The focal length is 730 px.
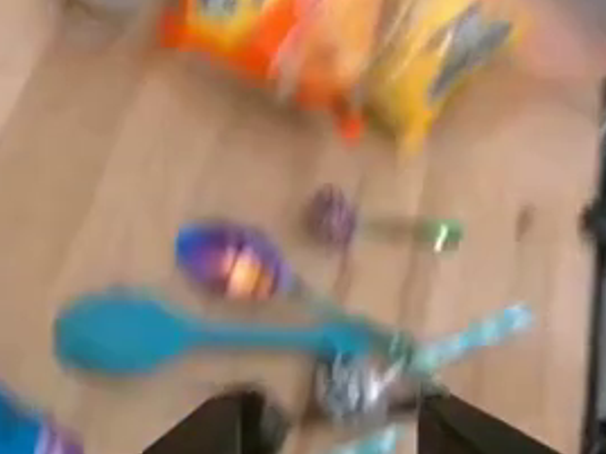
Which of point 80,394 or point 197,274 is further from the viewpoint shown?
point 197,274

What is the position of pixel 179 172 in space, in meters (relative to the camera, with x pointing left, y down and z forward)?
(0.061, -0.026, 0.358)

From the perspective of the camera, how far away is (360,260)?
41.9cm

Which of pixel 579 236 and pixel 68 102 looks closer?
pixel 68 102

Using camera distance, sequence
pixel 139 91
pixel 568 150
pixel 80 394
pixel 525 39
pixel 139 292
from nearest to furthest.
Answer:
pixel 80 394, pixel 139 292, pixel 139 91, pixel 525 39, pixel 568 150

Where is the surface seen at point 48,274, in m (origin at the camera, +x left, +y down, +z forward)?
(0.106, 0.020, 0.299)

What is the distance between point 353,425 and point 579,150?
13.95 inches

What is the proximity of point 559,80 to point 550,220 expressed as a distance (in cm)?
10.6

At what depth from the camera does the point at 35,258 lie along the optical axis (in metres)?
0.298

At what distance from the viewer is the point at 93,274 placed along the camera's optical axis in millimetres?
313

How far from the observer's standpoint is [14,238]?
294 mm

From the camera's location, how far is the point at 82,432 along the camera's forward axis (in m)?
0.287

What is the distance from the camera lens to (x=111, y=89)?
1.140ft

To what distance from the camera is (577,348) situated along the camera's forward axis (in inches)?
20.91

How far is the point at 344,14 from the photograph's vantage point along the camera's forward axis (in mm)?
398

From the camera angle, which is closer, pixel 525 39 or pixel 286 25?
pixel 286 25

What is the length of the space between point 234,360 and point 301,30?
170 mm

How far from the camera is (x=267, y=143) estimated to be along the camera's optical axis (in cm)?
40.1

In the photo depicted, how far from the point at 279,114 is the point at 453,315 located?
16.3 cm

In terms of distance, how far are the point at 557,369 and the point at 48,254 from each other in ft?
1.179

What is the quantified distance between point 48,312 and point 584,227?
0.437 meters

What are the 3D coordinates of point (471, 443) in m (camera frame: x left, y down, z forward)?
(-0.020, 0.026, 0.085)

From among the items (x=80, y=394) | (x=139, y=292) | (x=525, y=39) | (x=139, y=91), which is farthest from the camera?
(x=525, y=39)
